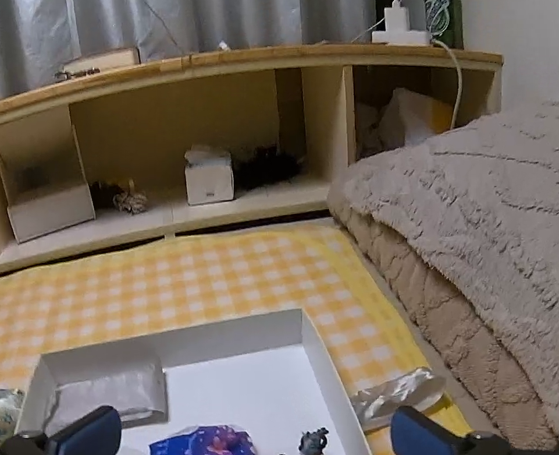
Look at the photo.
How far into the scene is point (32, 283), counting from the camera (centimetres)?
approx. 64.7 centimetres

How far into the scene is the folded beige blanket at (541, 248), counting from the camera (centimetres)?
approx. 36.8 centimetres

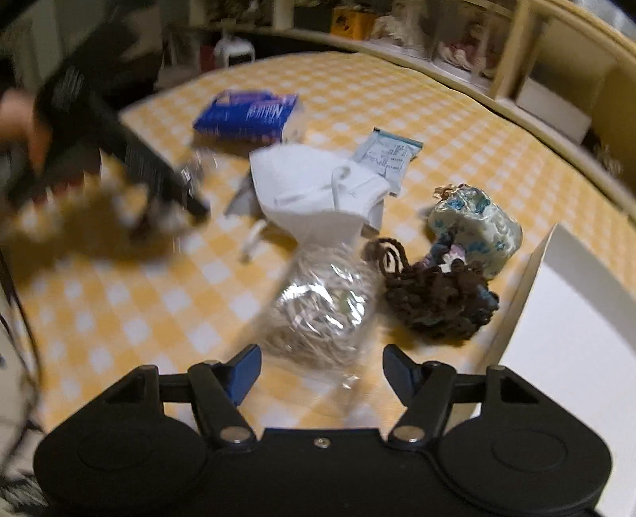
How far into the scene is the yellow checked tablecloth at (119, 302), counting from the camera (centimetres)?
approx. 20.4 centimetres

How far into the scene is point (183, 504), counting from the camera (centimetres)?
approx. 3.4 centimetres

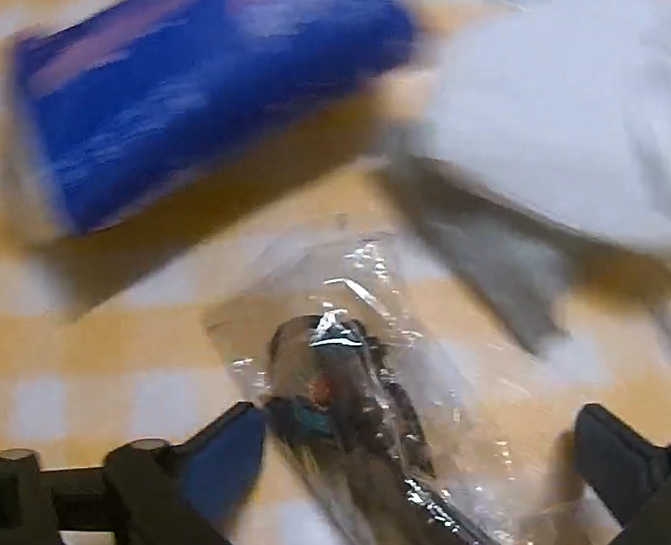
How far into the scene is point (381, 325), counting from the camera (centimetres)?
approx. 17.7 centimetres

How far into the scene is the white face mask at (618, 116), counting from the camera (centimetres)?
approx. 18.0 centimetres

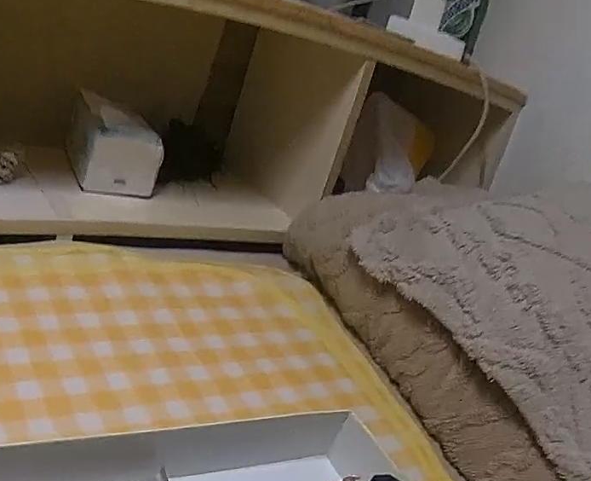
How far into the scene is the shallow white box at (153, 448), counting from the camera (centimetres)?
approx. 42.2 centimetres

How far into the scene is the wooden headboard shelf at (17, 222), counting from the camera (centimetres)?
approx. 63.1 centimetres

